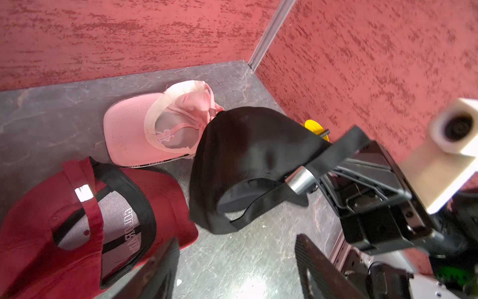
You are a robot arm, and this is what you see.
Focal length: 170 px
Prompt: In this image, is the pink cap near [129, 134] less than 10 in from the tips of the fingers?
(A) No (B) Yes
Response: A

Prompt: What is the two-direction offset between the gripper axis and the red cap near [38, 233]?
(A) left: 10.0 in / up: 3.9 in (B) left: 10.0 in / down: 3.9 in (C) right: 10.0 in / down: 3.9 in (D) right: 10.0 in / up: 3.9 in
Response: B

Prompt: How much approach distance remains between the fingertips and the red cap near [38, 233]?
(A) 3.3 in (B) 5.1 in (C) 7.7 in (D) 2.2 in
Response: A

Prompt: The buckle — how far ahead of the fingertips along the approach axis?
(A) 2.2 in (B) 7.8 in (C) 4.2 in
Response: A

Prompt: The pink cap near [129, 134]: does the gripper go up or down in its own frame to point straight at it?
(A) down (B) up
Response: A

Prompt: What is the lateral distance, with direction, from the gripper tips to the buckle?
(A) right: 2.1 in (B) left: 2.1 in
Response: A

